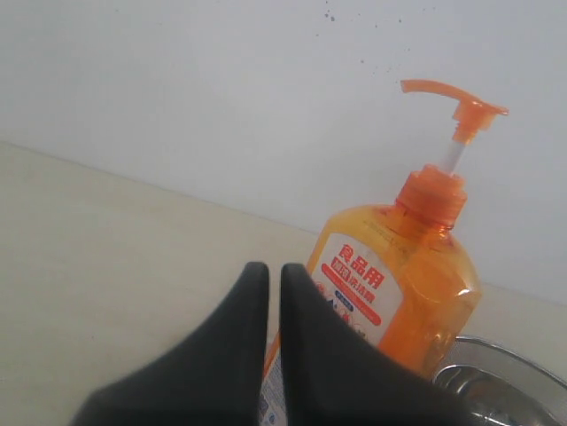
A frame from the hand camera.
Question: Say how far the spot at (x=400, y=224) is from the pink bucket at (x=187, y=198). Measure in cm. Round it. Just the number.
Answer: No pink bucket in view

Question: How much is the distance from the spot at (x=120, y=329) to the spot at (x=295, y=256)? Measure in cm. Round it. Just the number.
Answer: 30

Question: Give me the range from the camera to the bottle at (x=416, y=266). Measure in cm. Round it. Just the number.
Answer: 23

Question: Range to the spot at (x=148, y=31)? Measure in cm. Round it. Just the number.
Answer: 60

